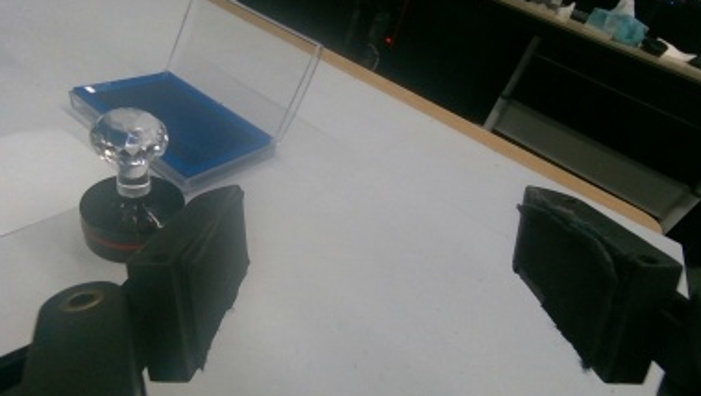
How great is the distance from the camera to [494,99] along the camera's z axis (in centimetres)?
170.7

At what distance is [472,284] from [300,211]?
0.13 m

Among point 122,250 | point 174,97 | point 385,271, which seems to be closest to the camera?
point 122,250

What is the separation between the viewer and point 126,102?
311mm

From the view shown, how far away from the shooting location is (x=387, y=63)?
2.21 metres

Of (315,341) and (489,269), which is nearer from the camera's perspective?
(315,341)

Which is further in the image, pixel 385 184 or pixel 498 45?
pixel 498 45

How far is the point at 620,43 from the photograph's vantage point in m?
1.17

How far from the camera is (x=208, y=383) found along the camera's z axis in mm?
178

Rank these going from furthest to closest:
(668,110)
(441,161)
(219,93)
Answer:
(668,110) → (441,161) → (219,93)

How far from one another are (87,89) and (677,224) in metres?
1.90

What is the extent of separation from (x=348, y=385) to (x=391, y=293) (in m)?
0.07

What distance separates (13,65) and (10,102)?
0.204ft

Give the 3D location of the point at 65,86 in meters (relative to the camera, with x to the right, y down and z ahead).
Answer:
(-0.237, -0.093, 0.331)

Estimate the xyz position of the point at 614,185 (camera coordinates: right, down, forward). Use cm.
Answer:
(108.4, -4.9, 164.1)

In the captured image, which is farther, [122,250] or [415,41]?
[415,41]

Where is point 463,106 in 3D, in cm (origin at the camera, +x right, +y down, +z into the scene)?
(52.0, -42.2, 185.5)

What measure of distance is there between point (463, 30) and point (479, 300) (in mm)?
1755

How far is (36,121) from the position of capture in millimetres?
286

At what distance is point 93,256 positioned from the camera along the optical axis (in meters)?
0.21

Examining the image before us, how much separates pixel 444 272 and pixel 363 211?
75mm

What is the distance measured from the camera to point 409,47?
80.71 inches

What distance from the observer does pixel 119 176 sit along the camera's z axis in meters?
0.20
